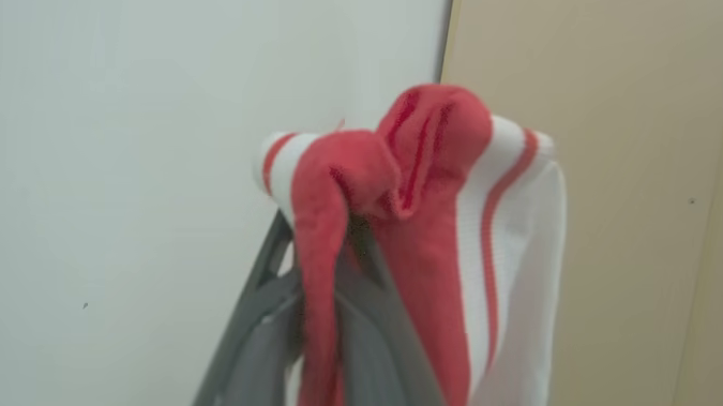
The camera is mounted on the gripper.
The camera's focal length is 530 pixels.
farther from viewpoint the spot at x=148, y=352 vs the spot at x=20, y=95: the spot at x=148, y=352
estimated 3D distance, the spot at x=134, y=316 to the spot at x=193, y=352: 12.2 centimetres
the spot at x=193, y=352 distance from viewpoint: 67.5 centimetres
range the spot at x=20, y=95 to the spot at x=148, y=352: 33.4 centimetres
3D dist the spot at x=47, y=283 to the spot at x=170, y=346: 20.1 centimetres
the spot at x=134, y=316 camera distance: 58.1 centimetres
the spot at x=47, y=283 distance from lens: 48.2 centimetres
